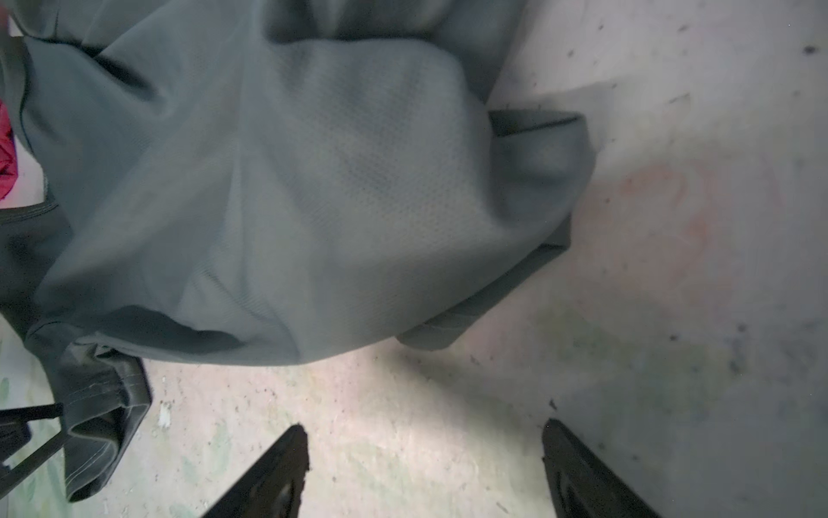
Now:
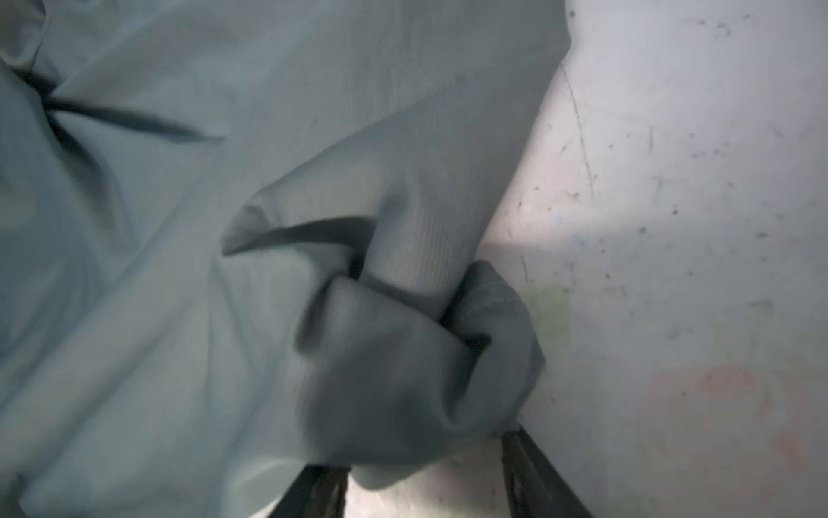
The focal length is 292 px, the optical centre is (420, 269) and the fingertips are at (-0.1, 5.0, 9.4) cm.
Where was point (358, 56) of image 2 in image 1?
out of view
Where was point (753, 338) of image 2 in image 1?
[672, 133]
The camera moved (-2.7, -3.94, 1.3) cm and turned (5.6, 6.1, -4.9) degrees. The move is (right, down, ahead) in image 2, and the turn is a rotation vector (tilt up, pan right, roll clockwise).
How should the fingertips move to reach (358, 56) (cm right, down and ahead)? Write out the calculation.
Match in image 1: out of view, so can't triangulate
Depth by eye ≈ 11.7 cm
Right of the camera ≈ -2.5 cm
Down from the camera ≈ -8.0 cm
Offset = (right, down, depth) − fingertips = (-2.5, -8.0, 11.7) − (-0.1, 5.0, 9.4) = (-2.4, -13.0, 2.3) cm
If I closed now, would that point be between the fingertips? no
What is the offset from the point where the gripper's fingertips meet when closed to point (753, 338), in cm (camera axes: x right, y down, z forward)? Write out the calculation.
Match in image 1: (672, 133)
Lens distortion: small, but non-square pixels can throw off triangulation
Depth by eye ≈ 8.0 cm
Right of the camera = (x − centre x) × depth ÷ focal length = (753 − 420) × 8.0 ÷ 292 = 9.1 cm
Down from the camera = (y − centre y) × depth ÷ focal length = (338 − 269) × 8.0 ÷ 292 = 1.9 cm
Offset = (right, down, depth) − fingertips = (9.1, 1.9, 8.0) − (-0.1, 5.0, 9.4) = (9.2, -3.1, -1.4) cm
If I closed now, would that point be between the fingertips? no
